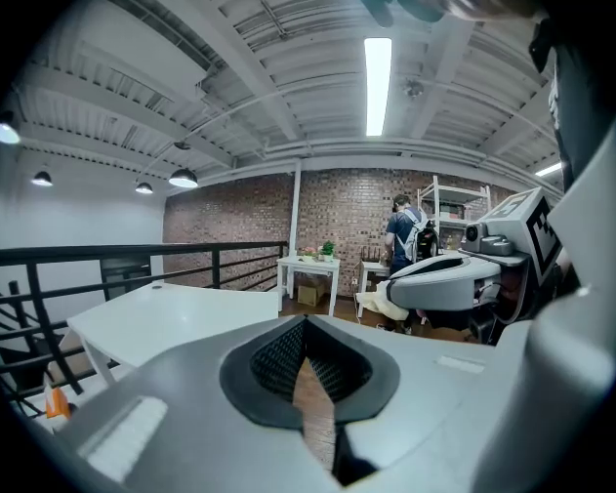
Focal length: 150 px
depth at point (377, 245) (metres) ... 2.4
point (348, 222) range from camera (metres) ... 2.6
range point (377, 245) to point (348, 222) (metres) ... 0.7
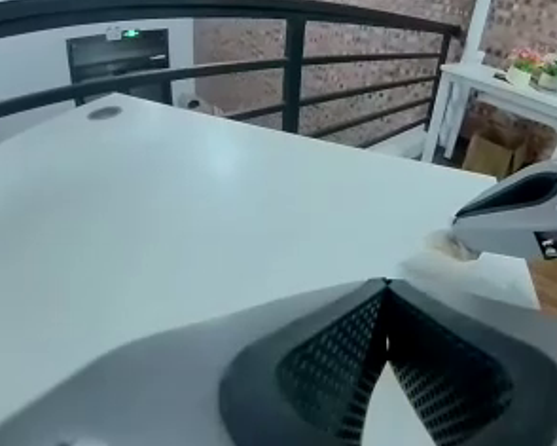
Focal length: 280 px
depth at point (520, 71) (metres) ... 0.9
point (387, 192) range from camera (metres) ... 0.4
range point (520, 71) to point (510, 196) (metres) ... 1.4
